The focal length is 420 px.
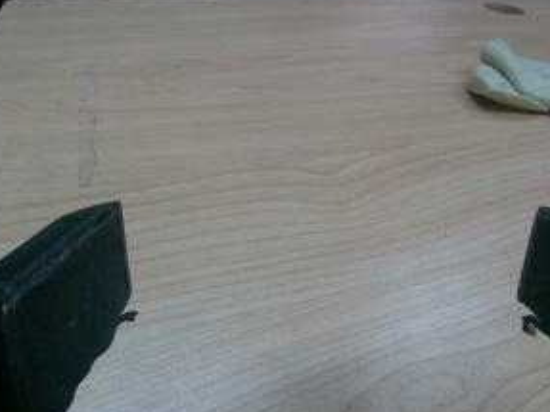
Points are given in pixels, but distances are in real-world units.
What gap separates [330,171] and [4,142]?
0.602 ft

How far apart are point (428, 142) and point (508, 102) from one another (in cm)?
8.8

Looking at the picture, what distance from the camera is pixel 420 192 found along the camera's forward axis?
21.4cm

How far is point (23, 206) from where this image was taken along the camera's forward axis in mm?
197

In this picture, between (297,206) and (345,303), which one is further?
(297,206)

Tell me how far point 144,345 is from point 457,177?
17.8cm

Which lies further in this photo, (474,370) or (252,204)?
(252,204)

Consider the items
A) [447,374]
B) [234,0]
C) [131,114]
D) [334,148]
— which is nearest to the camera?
[447,374]

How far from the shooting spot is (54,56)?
33.4 cm

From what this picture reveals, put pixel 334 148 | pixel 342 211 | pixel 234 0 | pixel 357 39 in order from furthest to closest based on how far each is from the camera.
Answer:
pixel 234 0 > pixel 357 39 > pixel 334 148 > pixel 342 211

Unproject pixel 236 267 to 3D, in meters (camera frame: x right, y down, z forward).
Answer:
(-0.016, 0.025, 0.172)

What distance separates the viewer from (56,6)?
43.0 cm

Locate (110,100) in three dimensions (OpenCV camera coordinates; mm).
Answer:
(-110, -70, 280)

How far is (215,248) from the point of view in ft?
0.590

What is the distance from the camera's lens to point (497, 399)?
0.132 m

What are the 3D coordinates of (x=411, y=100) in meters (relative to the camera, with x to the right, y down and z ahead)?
(0.098, -0.076, 0.297)

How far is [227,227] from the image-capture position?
190mm

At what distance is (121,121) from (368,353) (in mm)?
201

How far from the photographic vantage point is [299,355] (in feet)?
0.467

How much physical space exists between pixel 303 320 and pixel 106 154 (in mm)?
148

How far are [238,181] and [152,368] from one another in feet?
0.348

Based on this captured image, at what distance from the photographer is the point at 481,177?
0.743 ft
